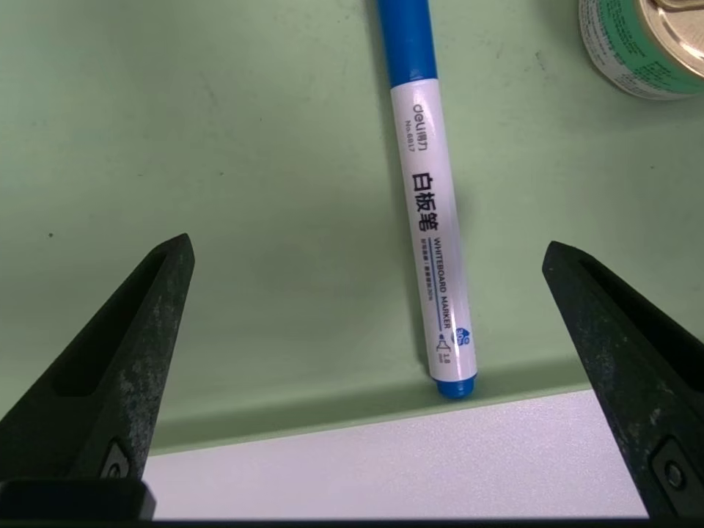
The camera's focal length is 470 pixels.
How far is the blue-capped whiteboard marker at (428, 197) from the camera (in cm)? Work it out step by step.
True span ≈ 1.6 cm
Edges: (406, 201), (454, 194)
Span in the image = √((454 - 406)² + (201 - 194)²) = 49 px
Depth = focal length · true span / span in the image = 470 · 1.6 / 49 = 15.3 cm
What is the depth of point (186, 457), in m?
0.19
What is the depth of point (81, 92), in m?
0.16
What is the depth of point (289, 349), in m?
0.18
